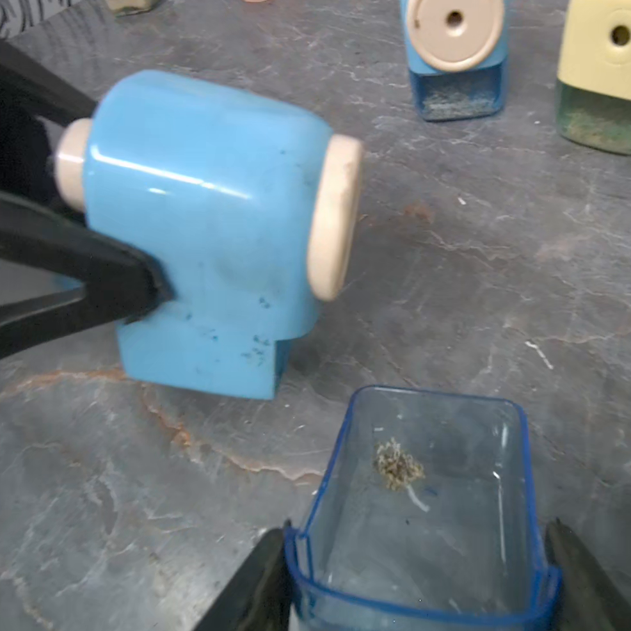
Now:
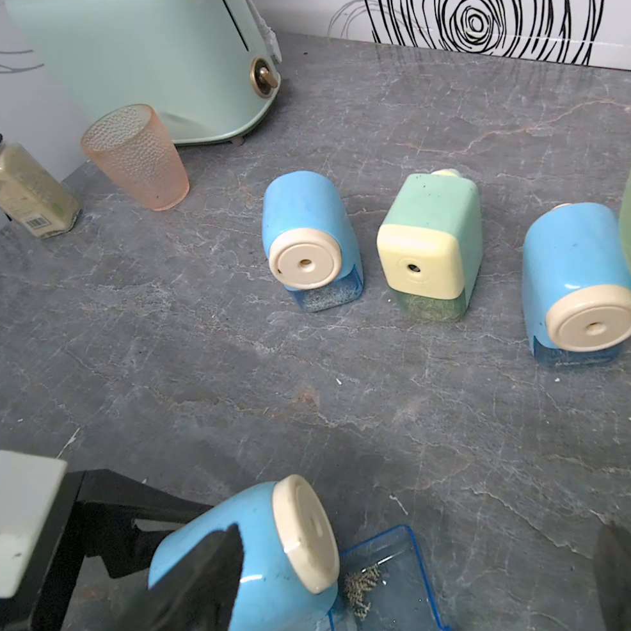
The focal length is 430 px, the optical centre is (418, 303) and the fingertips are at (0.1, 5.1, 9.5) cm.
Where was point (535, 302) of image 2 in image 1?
out of view
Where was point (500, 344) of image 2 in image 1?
out of view
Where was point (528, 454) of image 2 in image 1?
out of view
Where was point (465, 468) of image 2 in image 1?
out of view
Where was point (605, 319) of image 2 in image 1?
out of view
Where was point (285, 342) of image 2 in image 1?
[393, 149]
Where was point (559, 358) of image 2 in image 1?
out of view
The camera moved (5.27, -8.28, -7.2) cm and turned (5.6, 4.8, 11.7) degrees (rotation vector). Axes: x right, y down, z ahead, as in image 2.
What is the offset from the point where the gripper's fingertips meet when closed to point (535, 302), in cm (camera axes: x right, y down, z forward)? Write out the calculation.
Match in image 1: out of view, so can't triangulate
Estimated depth ~ 25.1 cm
Right of the camera = (x - centre x) * depth / focal length = (535 - 418) * 25.1 / 430 = 6.8 cm
Down from the camera = (y - centre y) * depth / focal length = (302 - 303) * 25.1 / 430 = -0.1 cm
From the fingertips = (right, down, depth) - fingertips = (6.8, -0.1, 25.1) - (0.1, 5.1, 9.5) = (6.7, -5.2, 15.6) cm
If I closed now, would that point be between the fingertips? no
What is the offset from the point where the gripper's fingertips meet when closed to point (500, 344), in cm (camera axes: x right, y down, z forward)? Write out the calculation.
Match in image 1: out of view, so can't triangulate
Estimated depth ~ 30.2 cm
Right of the camera ~ 5.7 cm
Down from the camera ~ 2.7 cm
From the fingertips = (right, down, depth) - fingertips = (5.7, 2.7, 30.2) - (0.1, 5.1, 9.5) = (5.6, -2.4, 20.7) cm
If I closed now, would that point be between the fingertips? no
